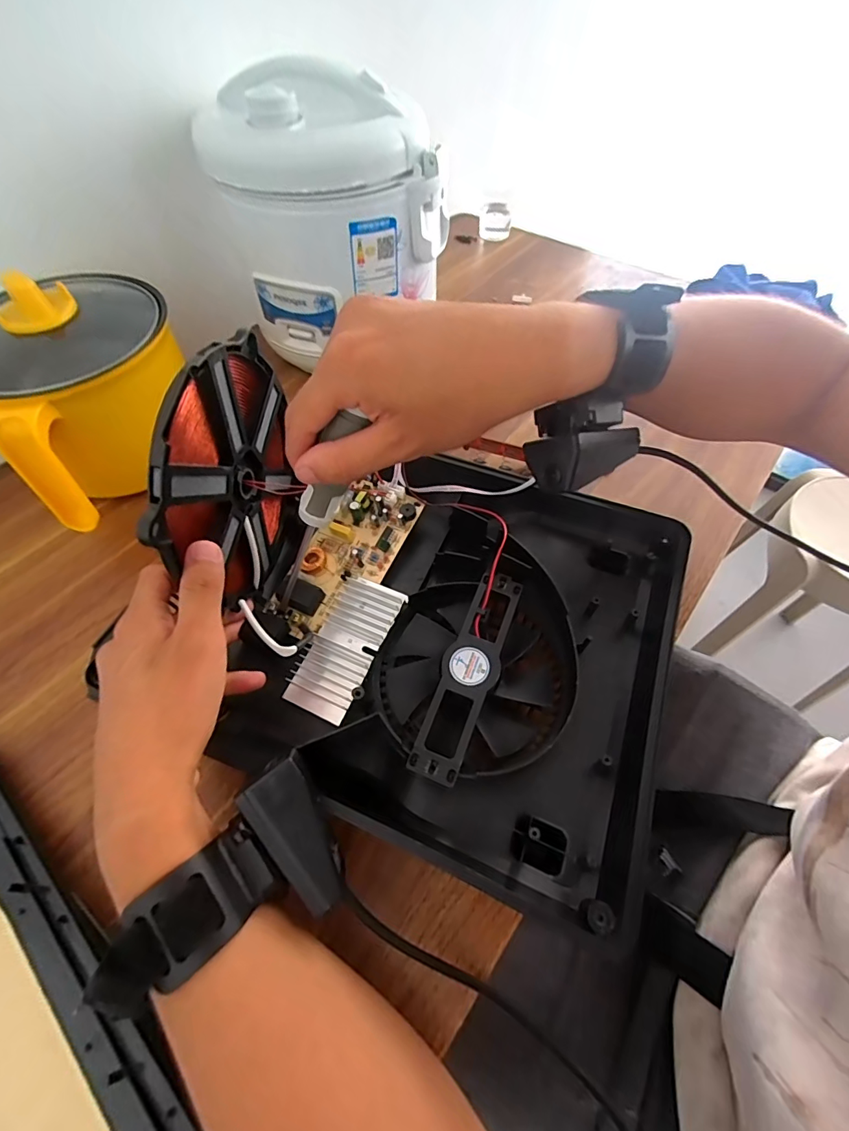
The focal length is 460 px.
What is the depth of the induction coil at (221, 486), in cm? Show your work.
Endpoints: (264, 355), (228, 608)
Physical size ≈ 16.7 cm
Apparent size = √((264 - 228)² + (608 - 355)²) = 256 px
Distance from the camera = focal length × physical size / apparent size = 460 × 16.7 / 256 = 30.0 cm
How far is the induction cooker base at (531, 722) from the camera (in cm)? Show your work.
Endpoints: (231, 657), (653, 766)
Physical size ≈ 30.9 cm
Apparent size = √((653 - 231)² + (766 - 657)²) = 436 px
Distance from the camera = focal length × physical size / apparent size = 460 × 30.9 / 436 = 32.6 cm
